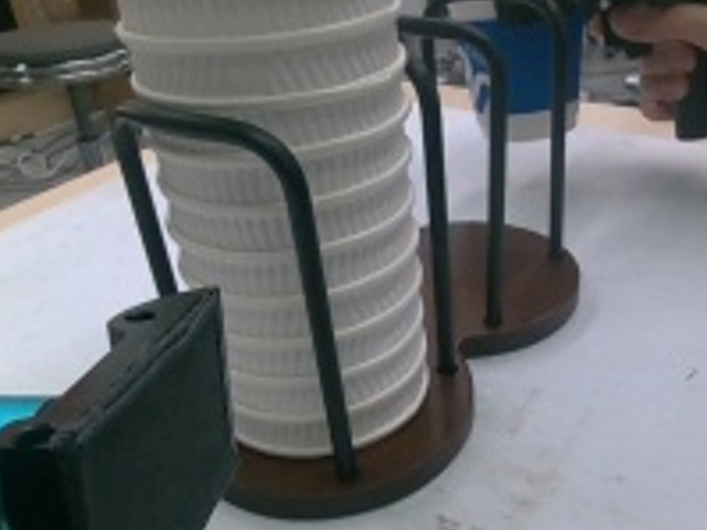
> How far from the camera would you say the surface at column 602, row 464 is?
25.5cm.
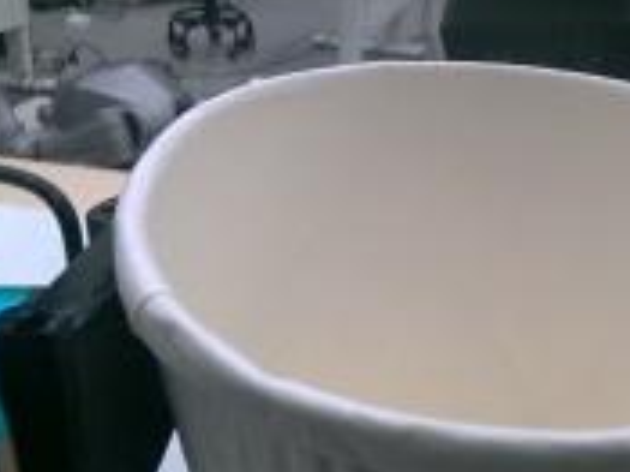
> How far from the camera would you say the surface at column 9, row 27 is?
247.6cm.
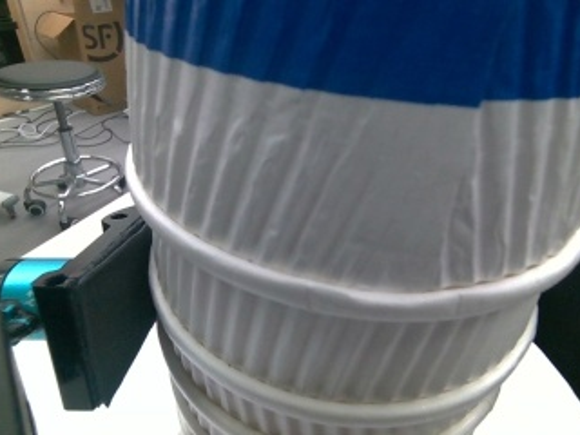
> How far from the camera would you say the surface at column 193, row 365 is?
6.6cm.
